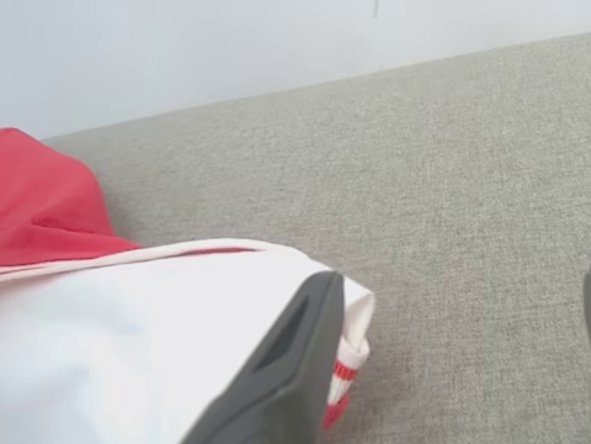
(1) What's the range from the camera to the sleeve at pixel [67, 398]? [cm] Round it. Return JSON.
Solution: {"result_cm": 17}
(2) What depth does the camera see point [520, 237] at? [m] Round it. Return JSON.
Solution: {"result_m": 0.20}
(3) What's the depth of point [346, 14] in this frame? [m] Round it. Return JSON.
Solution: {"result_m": 0.52}
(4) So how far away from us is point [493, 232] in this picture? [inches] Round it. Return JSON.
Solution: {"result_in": 8}
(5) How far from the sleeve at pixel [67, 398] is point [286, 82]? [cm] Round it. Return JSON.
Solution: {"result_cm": 44}
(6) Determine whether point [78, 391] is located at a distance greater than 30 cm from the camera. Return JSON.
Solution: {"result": false}
